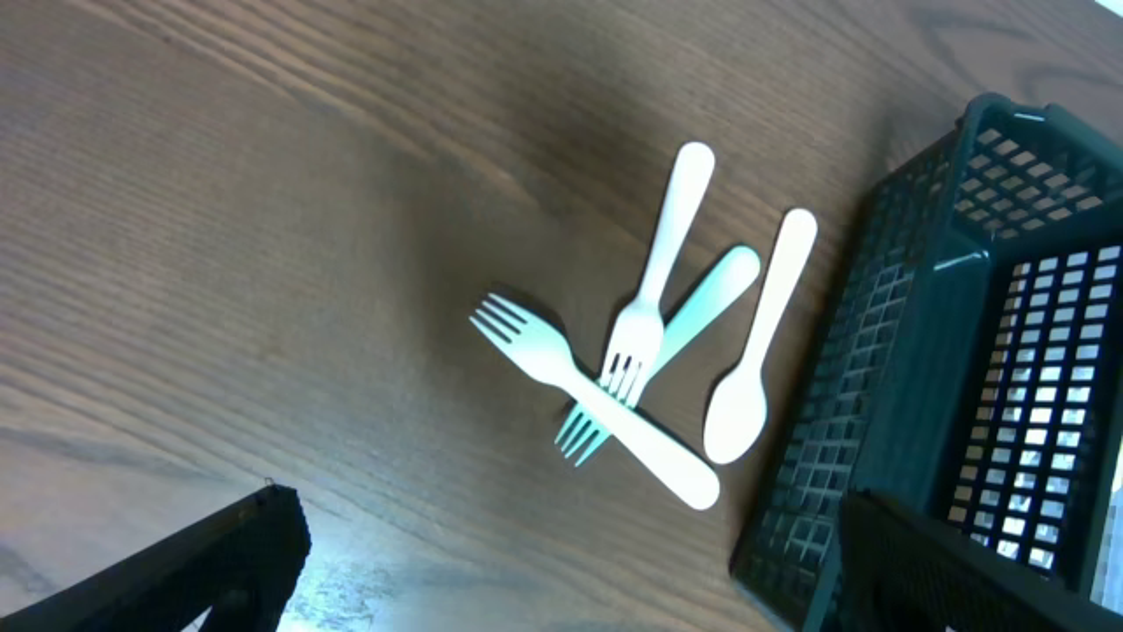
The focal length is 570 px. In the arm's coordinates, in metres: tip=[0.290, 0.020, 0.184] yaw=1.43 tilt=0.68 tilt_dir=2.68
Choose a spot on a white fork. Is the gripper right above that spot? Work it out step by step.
White fork: pixel (637, 330)
Going straight down, the gripper lands at: (464, 456)
Offset right in the image ~ 0.085 m
Offset up in the image ~ 0.065 m
Image right, in the arm's axes = (cos(yaw), sin(yaw)) = (cos(1.43), sin(1.43)) = (0.140, 0.990)
Image up, in the arm's axes = (-sin(yaw), cos(yaw)) = (-0.990, 0.140)
Move = offset right * image right + offset up * image up = 0.085 * (0.140, 0.990) + 0.065 * (-0.990, 0.140) = (-0.052, 0.093) m
New position = tip + move = (0.290, 0.020) + (-0.052, 0.093) = (0.238, 0.113) m
Length of the move = sqrt((-0.052)**2 + 0.093**2) = 0.107 m
Lined up (within 0.02 m)? 0.107 >= 0.02, so no
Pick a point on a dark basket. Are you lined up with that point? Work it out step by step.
Dark basket: pixel (957, 415)
Going straight down, the gripper lands at: (464, 456)
Offset right in the image ~ 0.290 m
Offset up in the image ~ 0.024 m
Image right, in the arm's axes = (cos(yaw), sin(yaw)) = (cos(1.43), sin(1.43)) = (0.140, 0.990)
Image up, in the arm's axes = (-sin(yaw), cos(yaw)) = (-0.990, 0.140)
Move = offset right * image right + offset up * image up = 0.290 * (0.140, 0.990) + 0.024 * (-0.990, 0.140) = (0.017, 0.290) m
New position = tip + move = (0.290, 0.020) + (0.017, 0.290) = (0.307, 0.310) m
Length of the move = sqrt(0.017**2 + 0.290**2) = 0.290 m
Lined up (within 0.02 m)? 0.290 >= 0.02, so no
